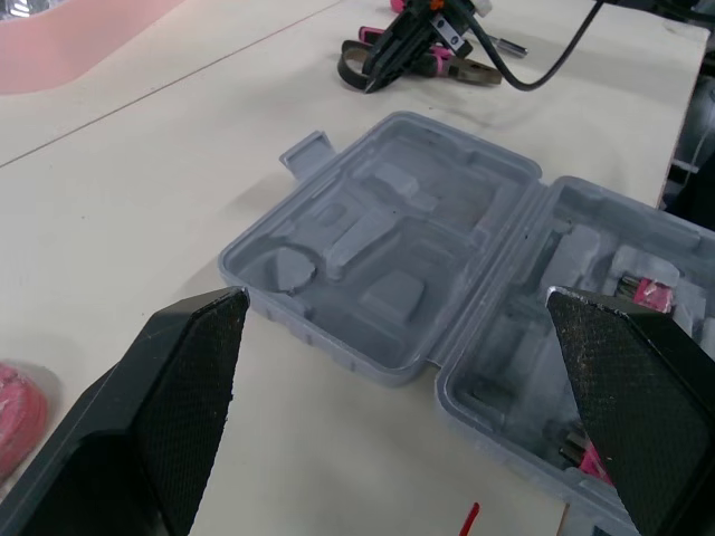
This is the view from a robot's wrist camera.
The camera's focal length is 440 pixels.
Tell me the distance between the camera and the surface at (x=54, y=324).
21.8 centimetres
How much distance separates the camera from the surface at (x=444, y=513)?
17.6 centimetres
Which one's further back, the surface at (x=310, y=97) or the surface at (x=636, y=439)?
the surface at (x=310, y=97)
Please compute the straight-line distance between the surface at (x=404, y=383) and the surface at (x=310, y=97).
26.9 centimetres
